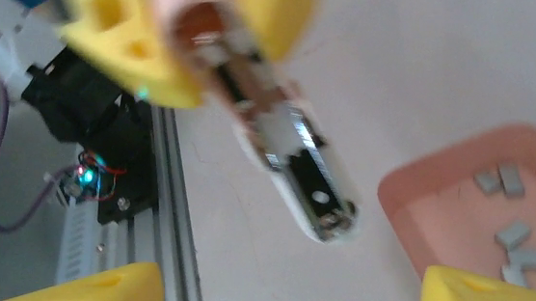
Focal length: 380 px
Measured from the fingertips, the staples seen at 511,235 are 234 mm away.
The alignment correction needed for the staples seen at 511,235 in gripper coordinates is 156 mm to the right and 103 mm down.
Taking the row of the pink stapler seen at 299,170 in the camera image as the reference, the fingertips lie below it.
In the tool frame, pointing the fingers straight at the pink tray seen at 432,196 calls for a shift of 117 mm to the right and 104 mm down.
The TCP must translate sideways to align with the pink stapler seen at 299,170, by 3 mm to the right.
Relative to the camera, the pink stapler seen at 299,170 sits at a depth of 135 mm.
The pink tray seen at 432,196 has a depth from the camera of 310 mm.
